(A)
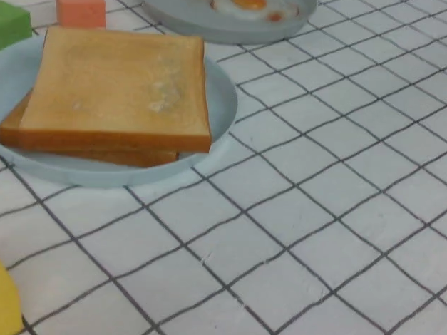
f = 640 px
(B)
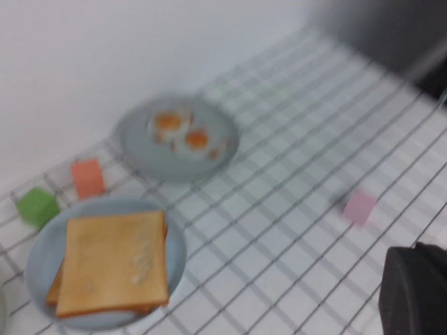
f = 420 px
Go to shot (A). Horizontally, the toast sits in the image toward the left.
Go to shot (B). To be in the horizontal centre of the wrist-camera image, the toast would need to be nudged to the right.
